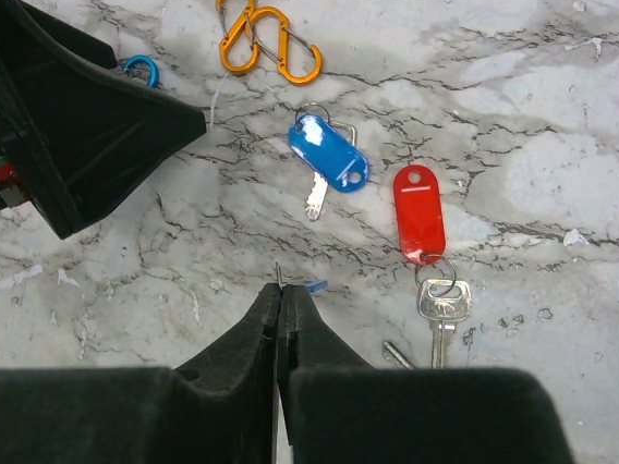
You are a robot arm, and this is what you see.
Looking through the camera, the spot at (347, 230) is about 8.7 inches away.
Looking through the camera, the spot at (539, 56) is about 8.1 inches away.
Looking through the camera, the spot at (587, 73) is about 7.9 inches away.
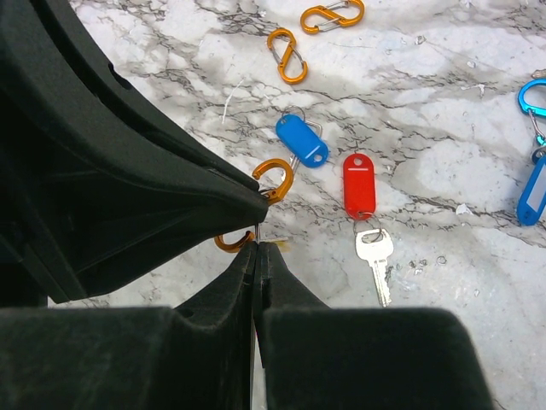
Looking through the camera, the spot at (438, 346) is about 1.2 inches away.
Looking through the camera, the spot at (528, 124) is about 9.0 inches away.
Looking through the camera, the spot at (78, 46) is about 3.2 inches away.
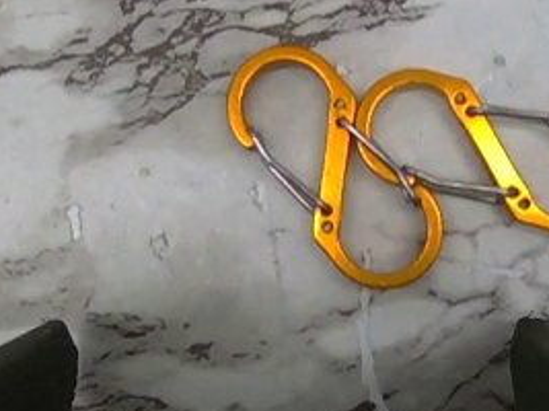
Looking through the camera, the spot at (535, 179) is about 5.9 inches away.
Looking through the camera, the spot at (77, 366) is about 5.9 inches away.
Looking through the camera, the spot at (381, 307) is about 6.0 inches away.
